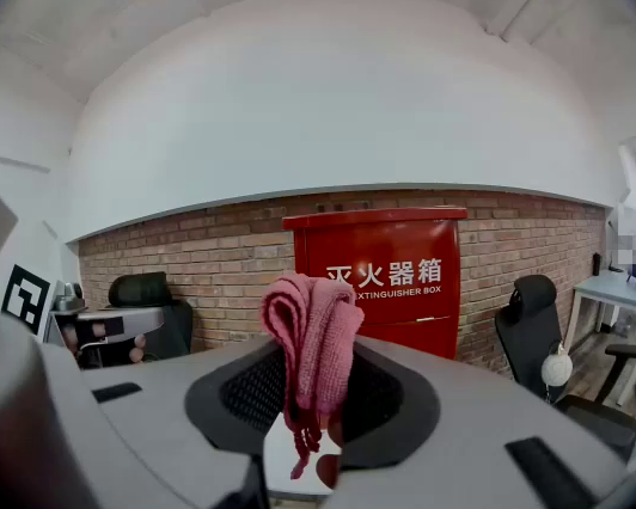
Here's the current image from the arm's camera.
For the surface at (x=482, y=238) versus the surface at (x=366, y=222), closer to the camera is the surface at (x=366, y=222).
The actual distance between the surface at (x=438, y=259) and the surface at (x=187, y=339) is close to 104 centimetres.
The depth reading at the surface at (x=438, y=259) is 31 centimetres.
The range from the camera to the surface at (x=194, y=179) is 64 centimetres.
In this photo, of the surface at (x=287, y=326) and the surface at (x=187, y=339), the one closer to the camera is the surface at (x=287, y=326).
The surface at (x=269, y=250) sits 80 centimetres from the camera.
